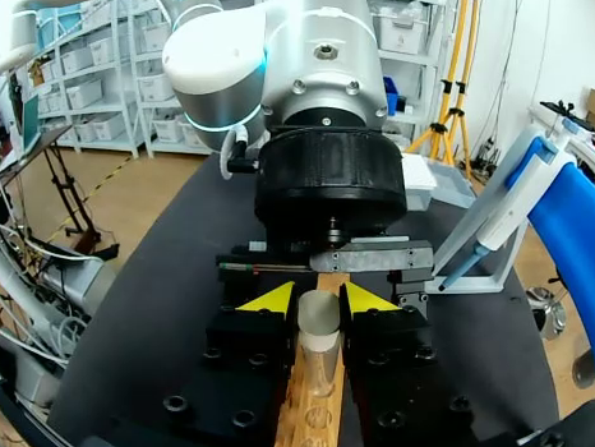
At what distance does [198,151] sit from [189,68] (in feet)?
6.830

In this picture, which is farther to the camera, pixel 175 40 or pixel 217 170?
pixel 217 170

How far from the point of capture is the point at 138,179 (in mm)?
1972

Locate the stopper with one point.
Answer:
(319, 342)

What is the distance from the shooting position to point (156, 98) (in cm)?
183.0

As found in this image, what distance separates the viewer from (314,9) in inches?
6.36

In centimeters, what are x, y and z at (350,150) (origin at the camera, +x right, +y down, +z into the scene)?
(1.9, -2.7, 9.4)

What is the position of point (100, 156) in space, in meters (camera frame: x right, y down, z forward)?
(-2.197, -0.637, 2.317)

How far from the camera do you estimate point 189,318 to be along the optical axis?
34.5 cm

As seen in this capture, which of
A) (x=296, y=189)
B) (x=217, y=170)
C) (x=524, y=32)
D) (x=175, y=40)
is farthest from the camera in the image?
(x=524, y=32)

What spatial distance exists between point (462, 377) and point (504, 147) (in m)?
2.717

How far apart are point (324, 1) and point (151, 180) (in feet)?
7.106

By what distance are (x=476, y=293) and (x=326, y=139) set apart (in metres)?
0.404

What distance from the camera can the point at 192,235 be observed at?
46.6 cm

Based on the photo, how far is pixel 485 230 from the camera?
210mm

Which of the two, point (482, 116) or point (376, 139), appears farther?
point (482, 116)

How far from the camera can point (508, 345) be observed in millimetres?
274

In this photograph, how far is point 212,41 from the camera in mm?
185
